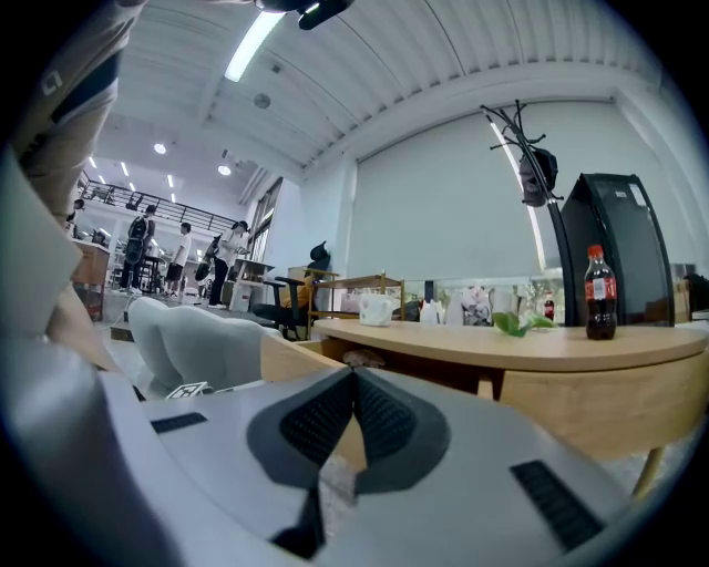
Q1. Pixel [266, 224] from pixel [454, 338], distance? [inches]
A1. I'd say 237.8 inches.

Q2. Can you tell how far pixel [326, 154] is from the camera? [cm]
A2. Roughly 227.9 centimeters from the viewpoint.

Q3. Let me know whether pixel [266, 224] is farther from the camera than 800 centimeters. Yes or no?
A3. No.

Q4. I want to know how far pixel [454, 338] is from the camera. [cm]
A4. Maybe 29.0 centimeters.

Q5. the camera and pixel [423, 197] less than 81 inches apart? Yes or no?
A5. Yes.

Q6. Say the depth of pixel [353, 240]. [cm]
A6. Maybe 195.1 centimeters.

